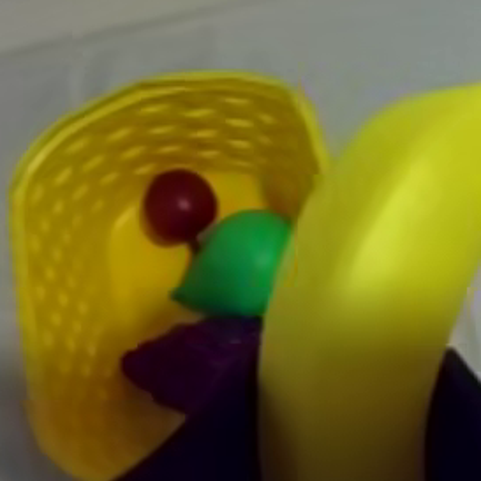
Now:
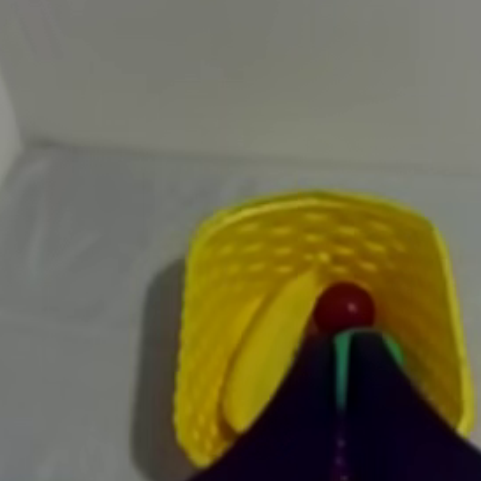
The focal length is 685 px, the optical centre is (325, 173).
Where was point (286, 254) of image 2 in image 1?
[137, 154]
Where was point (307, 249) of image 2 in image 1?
[160, 142]
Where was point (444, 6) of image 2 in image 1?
out of view
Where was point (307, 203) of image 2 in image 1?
[137, 97]
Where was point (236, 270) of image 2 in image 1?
[82, 196]
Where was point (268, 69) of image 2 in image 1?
out of view
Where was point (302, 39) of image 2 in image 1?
out of view
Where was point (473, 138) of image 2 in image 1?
out of view
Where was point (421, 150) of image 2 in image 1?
out of view
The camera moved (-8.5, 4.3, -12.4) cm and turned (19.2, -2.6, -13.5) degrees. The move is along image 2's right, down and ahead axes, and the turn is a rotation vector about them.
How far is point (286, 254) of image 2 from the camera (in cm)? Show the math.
In image 1: (137, 154)
Lens distortion: too large to triangulate
Estimated depth ≈ 55.6 cm
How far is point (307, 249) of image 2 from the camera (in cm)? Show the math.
In image 1: (160, 142)
Lens distortion: small
Corrected for the turn = (160, 142) rotated by (-19.2, 2.6, 13.5) degrees = (172, 338)
Parallax in x = 172 - 307 = -135 px
Pixels from centre = 172 - 325 = -153 px
Depth = (focal length × move right - pixels from centre × move ahead) / parallax = (685 × (-8.5) - (-153) × (-12.4)) / (-135) = (-5822.5 - 1897.2) / (-135) = -7719.7 / (-135) = 57.2 cm
